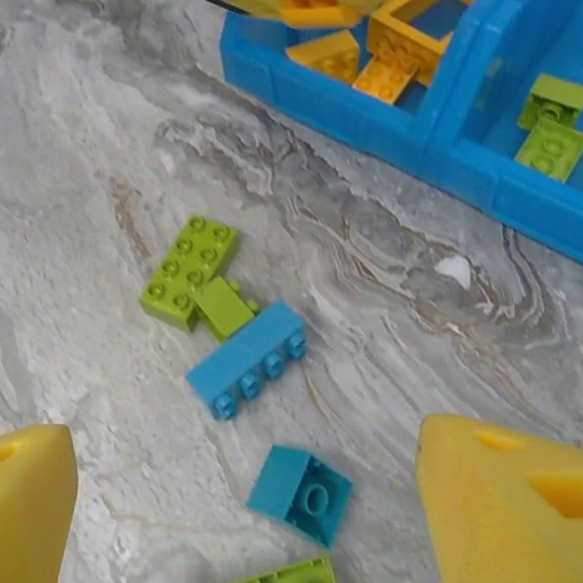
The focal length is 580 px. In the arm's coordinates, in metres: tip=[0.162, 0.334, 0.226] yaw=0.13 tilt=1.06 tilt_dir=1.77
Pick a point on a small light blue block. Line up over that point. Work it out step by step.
Small light blue block: pixel (301, 491)
Spot straight below the gripper: (296, 563)
Offset right in the image ≈ 0.004 m
Offset up in the image ≈ 0.029 m
Image right, in the arm's axes = (cos(yaw), sin(yaw)) = (cos(0.13), sin(0.13)) = (0.992, 0.130)
Image up, in the arm's axes = (-sin(yaw), cos(yaw)) = (-0.130, 0.992)
Move = offset right · image right + offset up · image up = 0.004 · (0.992, 0.130) + 0.029 · (-0.130, 0.992) = (0.000, 0.029) m
New position = tip + move = (0.162, 0.334) + (0.000, 0.029) = (0.162, 0.363) m
Distance to move = √(0.000² + 0.029²) = 0.029 m
Lined up to begin with (within 0.02 m)? 0.029 ≥ 0.02, so no
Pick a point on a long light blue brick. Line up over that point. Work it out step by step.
Long light blue brick: pixel (249, 359)
Spot straight below the gripper: (296, 563)
Offset right in the image ≈ -0.018 m
Offset up in the image ≈ 0.088 m
Image right, in the arm's axes = (cos(yaw), sin(yaw)) = (cos(0.13), sin(0.13)) = (0.992, 0.130)
Image up, in the arm's axes = (-sin(yaw), cos(yaw)) = (-0.130, 0.992)
Move = offset right · image right + offset up · image up = -0.018 · (0.992, 0.130) + 0.088 · (-0.130, 0.992) = (-0.029, 0.085) m
New position = tip + move = (0.162, 0.334) + (-0.029, 0.085) = (0.133, 0.419) m
Distance to move = √((-0.029)² + 0.085²) = 0.090 m
Lined up to begin with (within 0.02 m)? 0.090 ≥ 0.02, so no
